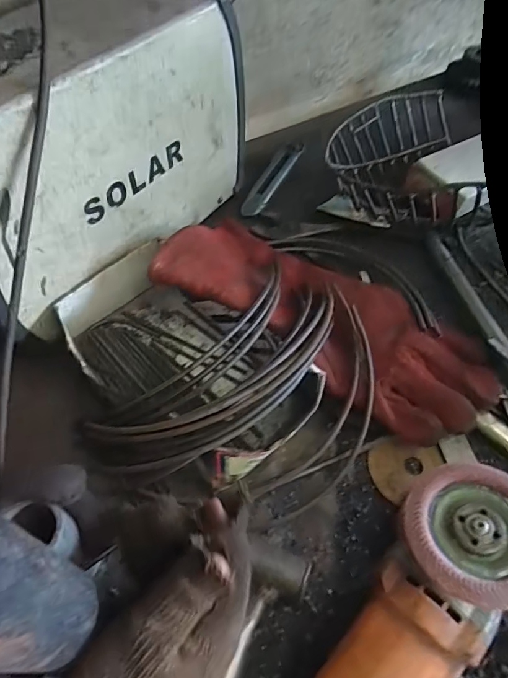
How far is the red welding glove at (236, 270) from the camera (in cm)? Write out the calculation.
Endpoints: (180, 229), (476, 417)
Actual size ≈ 34.0 cm
Apparent size = √((476 − 180)² + (417 − 229)²) = 351 px
Focal length ≈ 440 px
Distance = focal length × actual size ÷ apparent size = 440 × 34.0 ÷ 351 = 42.6 cm
